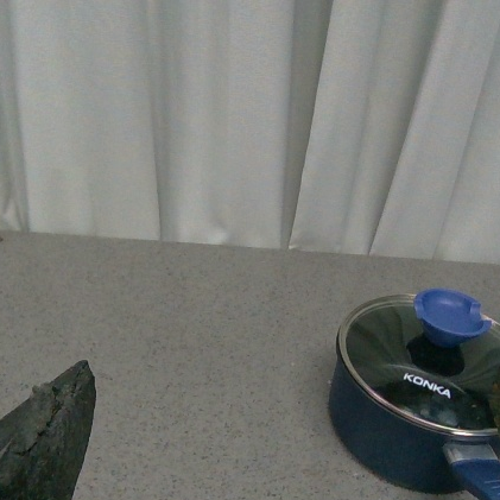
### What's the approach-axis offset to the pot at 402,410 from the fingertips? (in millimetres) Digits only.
182

